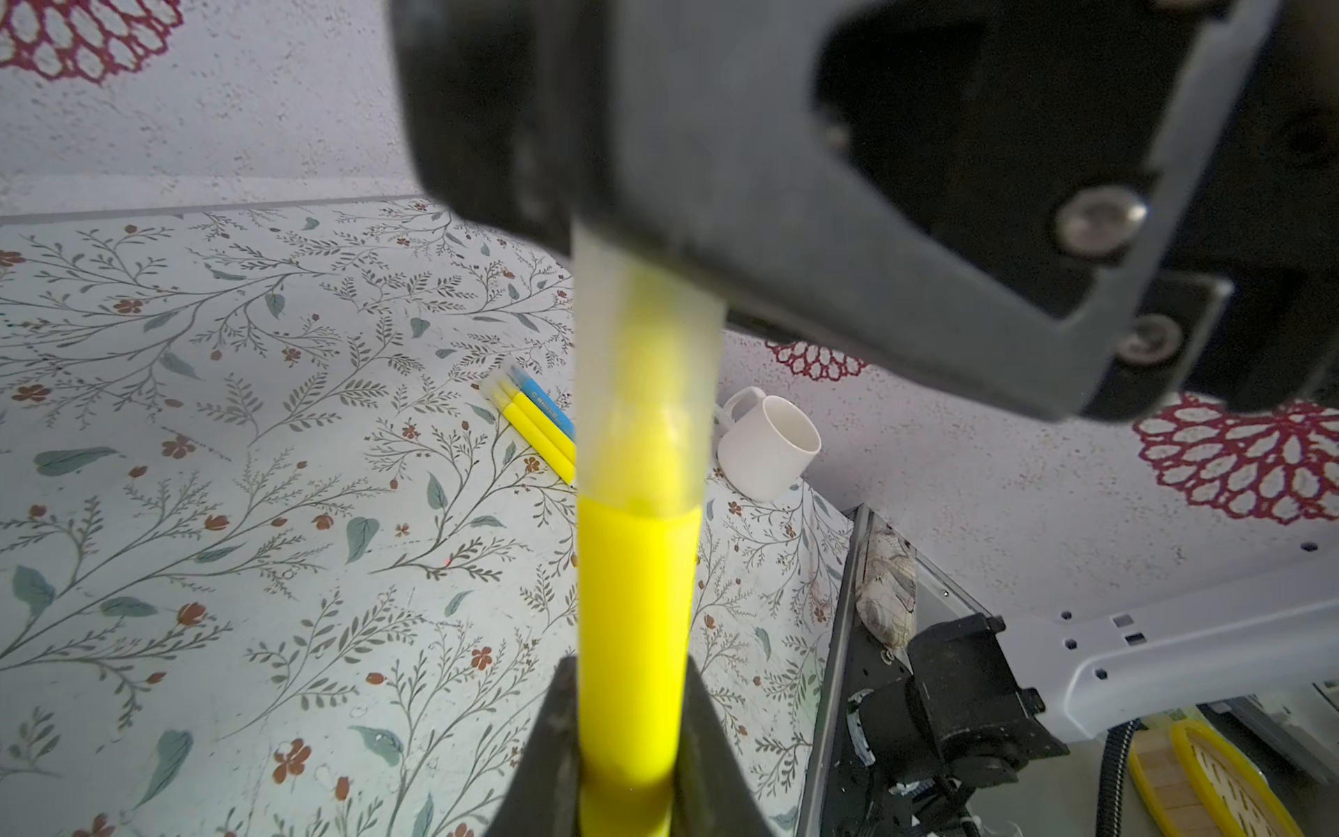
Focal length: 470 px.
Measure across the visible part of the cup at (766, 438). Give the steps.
Physical size ≈ 12.4 cm
Edge pixels: (721, 471), (803, 412)
Size in pixels = sqrt((803 - 721)^2 + (471 - 412)^2) = 101 px
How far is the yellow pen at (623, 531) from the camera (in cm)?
5.7
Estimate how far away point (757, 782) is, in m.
0.340
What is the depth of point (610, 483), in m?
0.053
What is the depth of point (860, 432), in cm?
64.2
